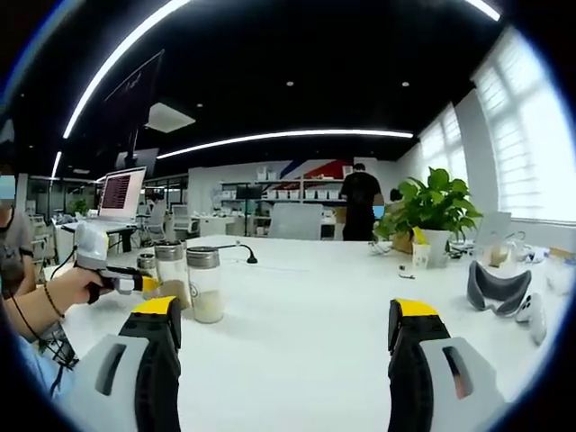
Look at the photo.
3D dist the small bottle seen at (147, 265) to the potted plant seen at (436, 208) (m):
0.852
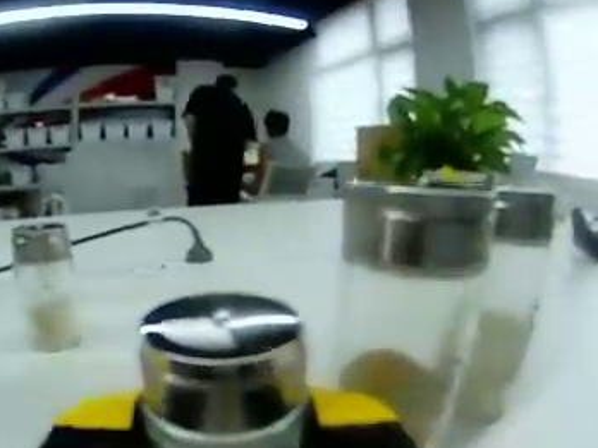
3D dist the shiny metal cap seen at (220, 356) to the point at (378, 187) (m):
0.065
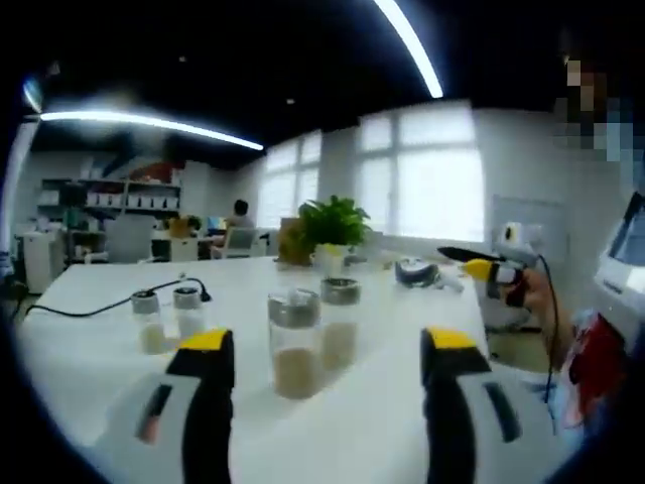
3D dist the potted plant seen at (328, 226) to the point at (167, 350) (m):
0.840
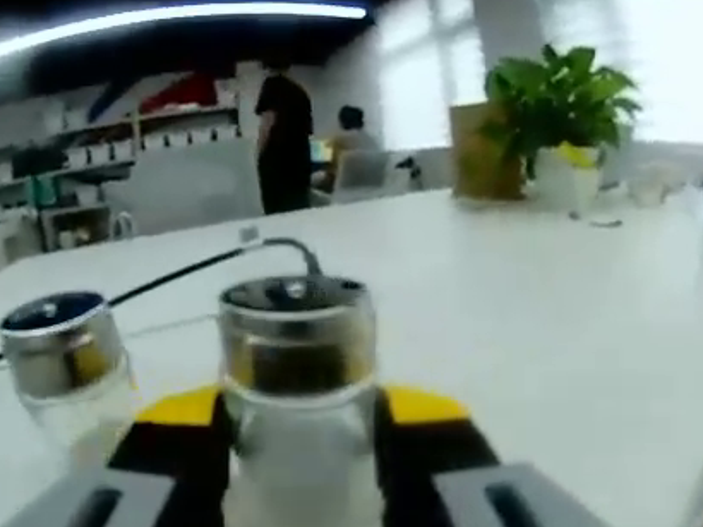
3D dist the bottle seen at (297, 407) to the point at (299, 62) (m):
5.866
